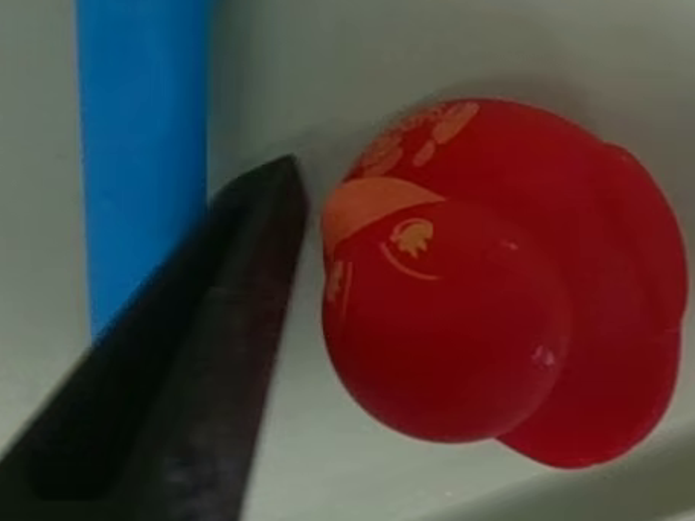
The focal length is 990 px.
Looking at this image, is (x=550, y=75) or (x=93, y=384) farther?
(x=550, y=75)

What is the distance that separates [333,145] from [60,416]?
57 mm

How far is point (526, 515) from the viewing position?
6.36 inches

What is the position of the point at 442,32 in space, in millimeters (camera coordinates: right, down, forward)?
(12, -29, 123)

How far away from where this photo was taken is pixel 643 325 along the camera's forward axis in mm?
113

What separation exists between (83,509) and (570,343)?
0.182 ft

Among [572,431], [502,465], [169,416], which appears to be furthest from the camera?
[502,465]

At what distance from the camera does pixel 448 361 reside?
10.0 centimetres

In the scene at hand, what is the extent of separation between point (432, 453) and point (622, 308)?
0.059m

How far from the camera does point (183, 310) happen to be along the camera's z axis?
0.333 ft

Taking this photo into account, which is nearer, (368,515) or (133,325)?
(133,325)

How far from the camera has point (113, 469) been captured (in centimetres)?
8.7

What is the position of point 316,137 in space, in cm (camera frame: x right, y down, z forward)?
(-0.3, -1.6, 13.5)

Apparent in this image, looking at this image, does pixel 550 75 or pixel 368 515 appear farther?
pixel 368 515

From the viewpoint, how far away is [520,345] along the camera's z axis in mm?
100

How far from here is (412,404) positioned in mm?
104

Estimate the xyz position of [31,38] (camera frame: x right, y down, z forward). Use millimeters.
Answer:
(-38, -28, 135)

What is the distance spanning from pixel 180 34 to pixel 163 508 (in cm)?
5.4

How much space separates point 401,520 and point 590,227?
0.264ft

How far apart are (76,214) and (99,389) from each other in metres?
0.060

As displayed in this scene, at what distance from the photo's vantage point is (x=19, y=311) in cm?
16.0

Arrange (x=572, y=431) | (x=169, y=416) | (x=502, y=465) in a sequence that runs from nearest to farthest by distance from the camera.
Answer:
(x=169, y=416) < (x=572, y=431) < (x=502, y=465)

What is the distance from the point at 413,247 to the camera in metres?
0.100
